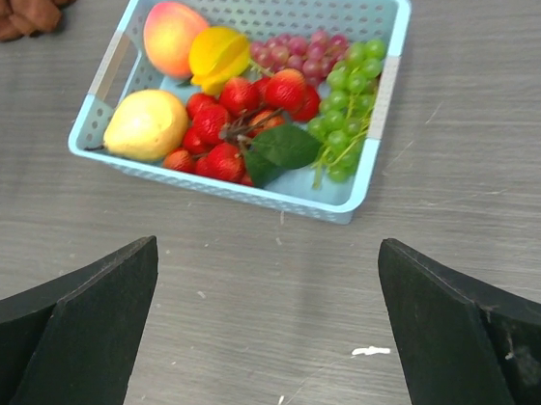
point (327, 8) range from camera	368 mm
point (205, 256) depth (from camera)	396 mm
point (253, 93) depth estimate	363 mm
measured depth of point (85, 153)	368 mm
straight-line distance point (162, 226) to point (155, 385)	161 mm
